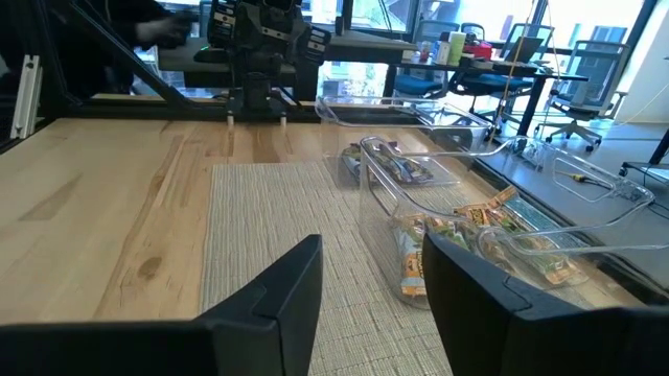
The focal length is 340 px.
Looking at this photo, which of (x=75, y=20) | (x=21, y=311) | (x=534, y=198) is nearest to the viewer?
(x=21, y=311)

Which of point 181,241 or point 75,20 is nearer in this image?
point 181,241

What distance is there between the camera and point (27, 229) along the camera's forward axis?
1.136ft

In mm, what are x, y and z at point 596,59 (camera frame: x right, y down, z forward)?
(2653, -1343, 3479)

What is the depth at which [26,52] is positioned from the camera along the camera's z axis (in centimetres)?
57.9

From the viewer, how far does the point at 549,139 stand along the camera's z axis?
10.999 feet

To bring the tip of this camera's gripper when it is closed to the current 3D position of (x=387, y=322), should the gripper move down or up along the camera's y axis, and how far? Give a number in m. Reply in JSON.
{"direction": "down", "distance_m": 0.096}

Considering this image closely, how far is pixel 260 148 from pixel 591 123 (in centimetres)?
423.8

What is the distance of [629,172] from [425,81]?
1856 mm

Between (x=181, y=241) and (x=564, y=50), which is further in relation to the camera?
(x=564, y=50)

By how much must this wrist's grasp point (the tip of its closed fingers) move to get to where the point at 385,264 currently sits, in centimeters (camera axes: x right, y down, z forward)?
(3.7, 6.1, 24.6)

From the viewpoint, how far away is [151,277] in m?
0.306

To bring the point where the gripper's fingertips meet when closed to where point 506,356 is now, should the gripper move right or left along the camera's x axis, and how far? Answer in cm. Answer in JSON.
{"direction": "right", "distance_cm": 1.9}

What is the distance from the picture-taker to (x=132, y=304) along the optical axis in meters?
0.279

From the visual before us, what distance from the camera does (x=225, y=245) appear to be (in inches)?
14.05

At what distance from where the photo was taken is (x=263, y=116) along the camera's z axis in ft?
2.340

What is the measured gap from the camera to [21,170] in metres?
0.448

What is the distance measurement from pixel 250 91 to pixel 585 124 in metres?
4.061

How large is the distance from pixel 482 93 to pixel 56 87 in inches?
121.10

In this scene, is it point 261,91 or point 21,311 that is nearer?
point 21,311

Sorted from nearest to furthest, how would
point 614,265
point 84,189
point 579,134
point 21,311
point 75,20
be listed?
point 21,311, point 614,265, point 84,189, point 75,20, point 579,134

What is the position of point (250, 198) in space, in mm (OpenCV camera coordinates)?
(-118, 14, 445)

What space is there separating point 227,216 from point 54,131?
0.421 meters

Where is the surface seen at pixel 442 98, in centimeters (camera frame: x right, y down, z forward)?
(101.8, -89.2, 336.4)

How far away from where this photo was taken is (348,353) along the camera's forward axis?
25.9cm

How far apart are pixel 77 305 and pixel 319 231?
0.230 meters

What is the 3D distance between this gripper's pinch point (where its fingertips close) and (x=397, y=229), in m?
0.268
